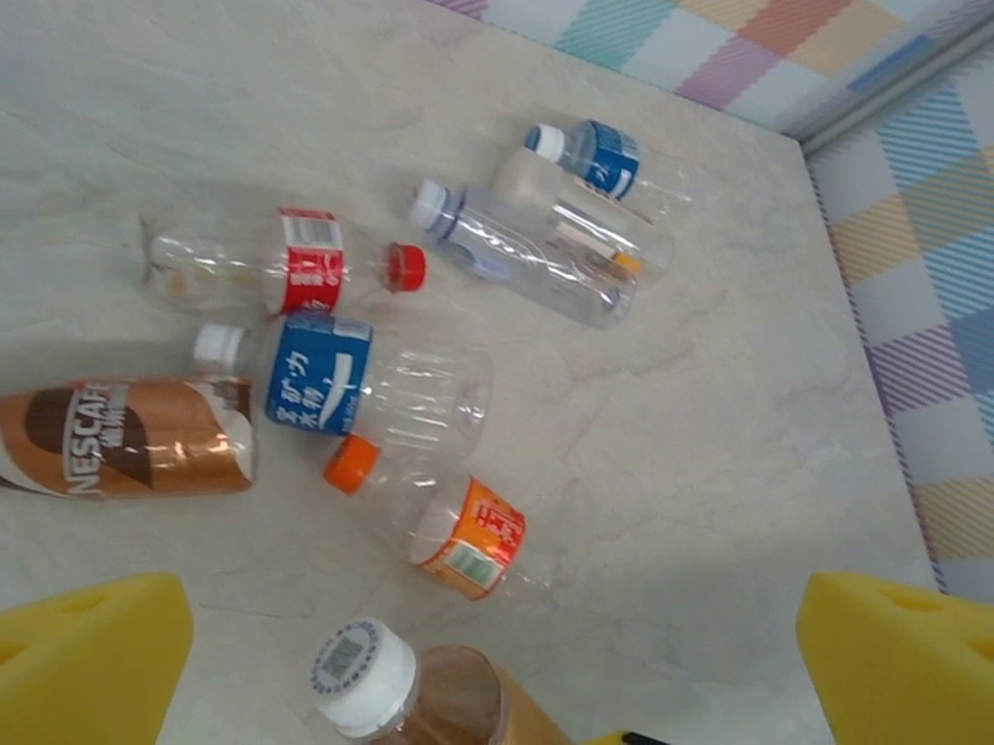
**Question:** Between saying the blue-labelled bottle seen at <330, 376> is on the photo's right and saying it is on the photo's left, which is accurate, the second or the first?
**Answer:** the second

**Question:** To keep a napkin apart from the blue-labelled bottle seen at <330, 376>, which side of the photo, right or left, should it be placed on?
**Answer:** right

